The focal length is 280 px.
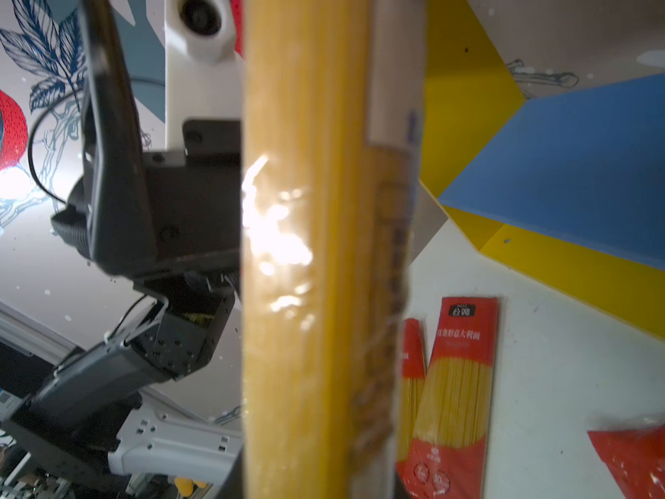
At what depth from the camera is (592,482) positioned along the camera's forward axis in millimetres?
280

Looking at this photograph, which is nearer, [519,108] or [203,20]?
[203,20]

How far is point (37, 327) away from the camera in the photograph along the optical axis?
1.722 ft

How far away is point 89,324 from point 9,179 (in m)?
0.295

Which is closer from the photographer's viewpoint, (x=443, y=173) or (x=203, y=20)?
(x=203, y=20)

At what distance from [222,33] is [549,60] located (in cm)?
68.0

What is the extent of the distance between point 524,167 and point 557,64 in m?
0.351

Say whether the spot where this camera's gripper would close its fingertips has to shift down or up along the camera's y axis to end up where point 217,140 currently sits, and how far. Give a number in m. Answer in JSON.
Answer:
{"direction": "up", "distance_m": 0.100}

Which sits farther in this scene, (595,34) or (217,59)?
(595,34)

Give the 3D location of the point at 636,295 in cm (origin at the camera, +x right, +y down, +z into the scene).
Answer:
(33.4, 4.7, 33.6)

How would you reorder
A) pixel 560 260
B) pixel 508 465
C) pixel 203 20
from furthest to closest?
pixel 560 260
pixel 508 465
pixel 203 20

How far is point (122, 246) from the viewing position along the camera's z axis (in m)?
0.096

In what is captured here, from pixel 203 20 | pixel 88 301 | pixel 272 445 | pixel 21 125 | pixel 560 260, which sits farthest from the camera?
pixel 88 301

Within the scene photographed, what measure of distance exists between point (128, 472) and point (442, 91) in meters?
0.641

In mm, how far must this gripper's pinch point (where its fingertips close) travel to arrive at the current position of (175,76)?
165

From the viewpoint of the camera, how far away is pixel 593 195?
29.1cm

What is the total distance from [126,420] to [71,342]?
366 millimetres

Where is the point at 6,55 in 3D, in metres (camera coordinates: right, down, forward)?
(-0.563, -0.313, 0.437)

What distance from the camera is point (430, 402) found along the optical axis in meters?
0.398

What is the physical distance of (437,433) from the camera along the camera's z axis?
368 mm

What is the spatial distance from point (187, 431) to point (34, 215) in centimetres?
49.4

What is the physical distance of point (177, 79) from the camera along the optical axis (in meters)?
0.145

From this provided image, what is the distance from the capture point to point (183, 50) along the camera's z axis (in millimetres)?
141

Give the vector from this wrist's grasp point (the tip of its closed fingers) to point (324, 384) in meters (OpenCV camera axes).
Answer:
(0.007, -0.028, -0.048)

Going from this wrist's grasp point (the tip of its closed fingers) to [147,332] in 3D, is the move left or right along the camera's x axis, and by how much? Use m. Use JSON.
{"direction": "left", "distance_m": 0.142}

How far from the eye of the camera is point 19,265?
0.501m

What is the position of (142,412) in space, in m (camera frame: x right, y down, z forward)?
(-0.248, 0.198, 0.349)
